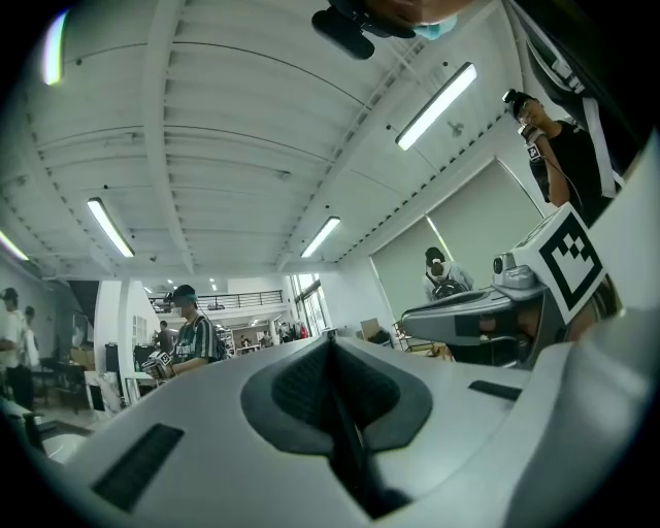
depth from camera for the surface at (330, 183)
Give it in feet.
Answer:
6.6 feet
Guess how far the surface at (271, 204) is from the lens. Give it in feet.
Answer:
7.2 feet
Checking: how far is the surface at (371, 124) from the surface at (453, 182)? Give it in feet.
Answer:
7.4 feet
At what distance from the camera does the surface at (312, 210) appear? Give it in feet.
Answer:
7.9 feet
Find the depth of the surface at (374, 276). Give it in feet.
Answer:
13.6 feet
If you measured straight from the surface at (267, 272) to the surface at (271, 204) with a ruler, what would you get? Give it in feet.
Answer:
6.9 feet
